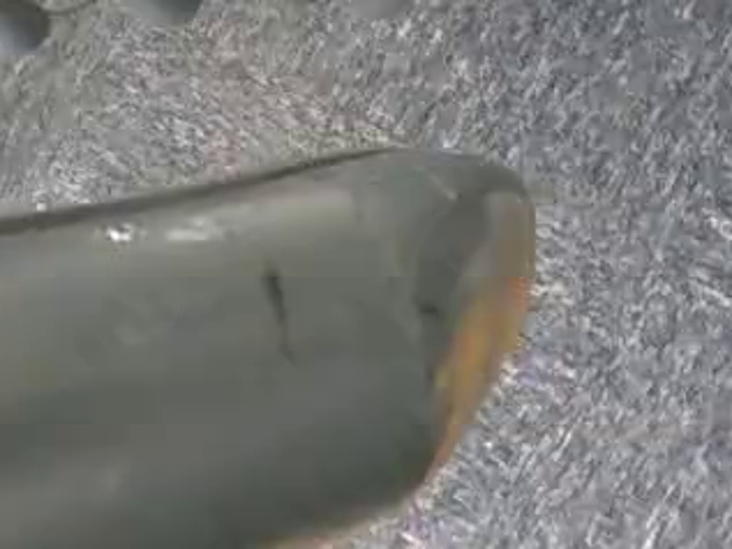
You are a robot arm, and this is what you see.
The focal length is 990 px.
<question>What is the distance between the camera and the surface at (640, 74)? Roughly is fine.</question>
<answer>About 27in from the camera.</answer>
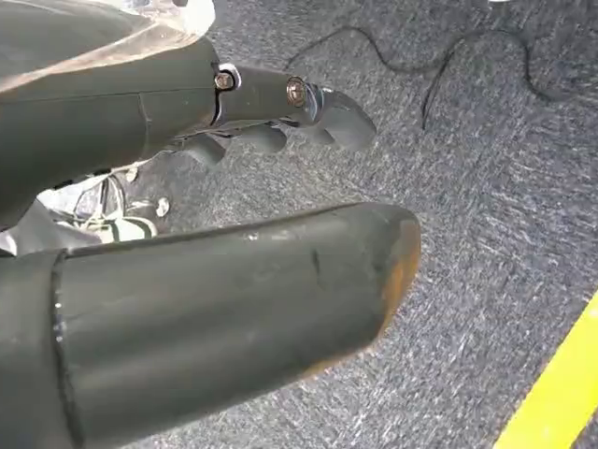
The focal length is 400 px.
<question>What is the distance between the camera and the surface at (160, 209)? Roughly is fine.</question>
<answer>About 43in from the camera.</answer>
